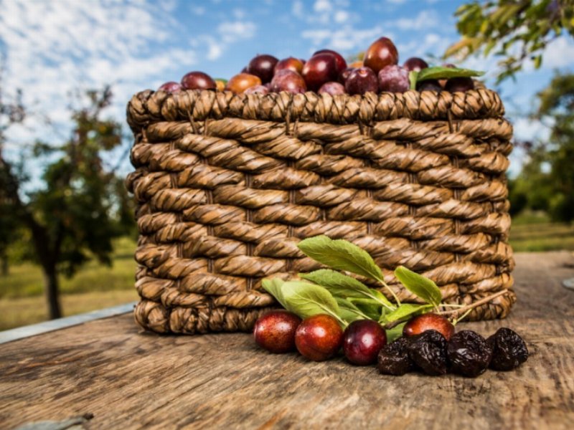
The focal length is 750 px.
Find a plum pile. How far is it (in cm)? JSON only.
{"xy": [324, 74], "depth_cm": 81.1}
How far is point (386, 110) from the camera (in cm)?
72.8
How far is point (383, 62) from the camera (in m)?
0.802
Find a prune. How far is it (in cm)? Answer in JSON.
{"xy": [468, 353], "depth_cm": 57.1}
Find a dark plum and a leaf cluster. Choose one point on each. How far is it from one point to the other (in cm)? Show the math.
Dark plum: at (428, 325), depth ≈ 63.5 cm
Leaf cluster: at (350, 289), depth ≈ 68.6 cm
Offset in the image plane ≈ 6.7 cm
Depth offset = 68.6 − 63.5 = 5.1 cm
Straight-line distance = √(offset in the image plane² + depth offset²) = √(6.7² + 5.1²) = 8.4 cm
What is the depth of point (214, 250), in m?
0.729
